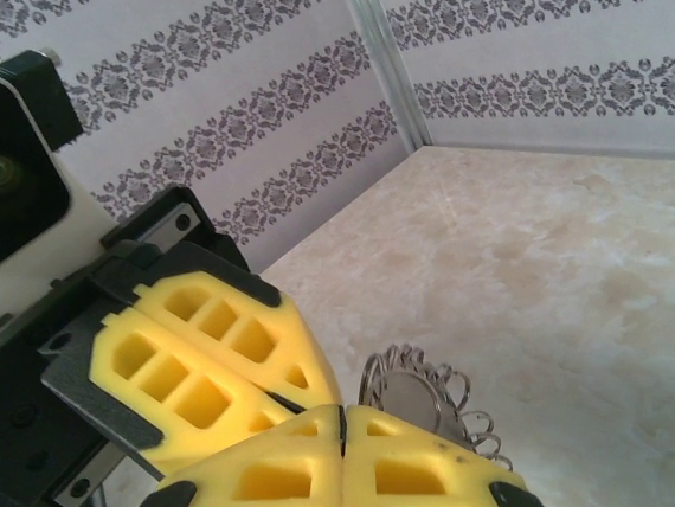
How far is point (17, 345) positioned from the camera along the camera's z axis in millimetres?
121

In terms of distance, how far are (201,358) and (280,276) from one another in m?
0.617

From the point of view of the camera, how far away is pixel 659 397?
0.328 meters

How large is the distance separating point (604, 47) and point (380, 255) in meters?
0.373

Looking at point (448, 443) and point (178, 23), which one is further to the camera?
point (178, 23)

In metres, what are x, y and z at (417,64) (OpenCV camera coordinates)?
(0.141, -0.332, 0.816)

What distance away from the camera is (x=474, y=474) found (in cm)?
6.5

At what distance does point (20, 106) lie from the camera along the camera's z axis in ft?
0.355

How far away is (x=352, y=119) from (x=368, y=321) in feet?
1.463

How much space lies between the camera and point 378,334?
20.33 inches

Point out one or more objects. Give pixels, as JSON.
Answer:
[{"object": "round silver disc", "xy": [409, 399]}]

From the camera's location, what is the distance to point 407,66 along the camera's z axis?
0.836 metres

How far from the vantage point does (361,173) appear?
2.907 feet

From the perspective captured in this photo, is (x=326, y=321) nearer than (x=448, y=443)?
No

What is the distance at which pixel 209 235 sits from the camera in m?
0.176

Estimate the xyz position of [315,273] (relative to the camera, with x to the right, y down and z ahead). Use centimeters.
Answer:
(-3.2, 2.9, 68.4)

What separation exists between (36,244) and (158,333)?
46mm

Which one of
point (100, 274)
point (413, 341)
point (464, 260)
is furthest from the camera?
point (464, 260)
